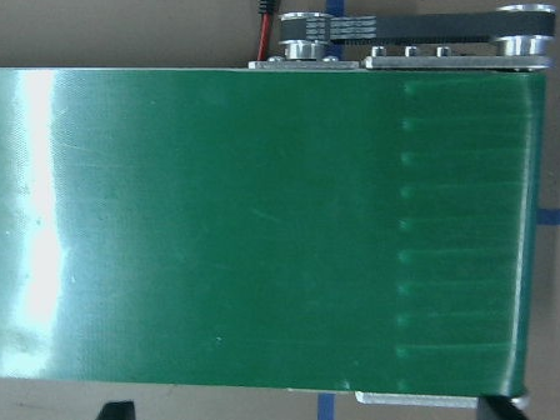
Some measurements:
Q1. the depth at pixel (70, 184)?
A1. roughly 27.2 cm

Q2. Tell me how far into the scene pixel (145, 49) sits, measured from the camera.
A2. roughly 32.4 cm

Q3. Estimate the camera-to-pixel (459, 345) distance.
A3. roughly 27.5 cm

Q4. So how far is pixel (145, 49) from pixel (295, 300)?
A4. roughly 16.5 cm

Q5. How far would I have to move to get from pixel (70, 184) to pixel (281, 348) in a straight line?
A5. roughly 12.8 cm

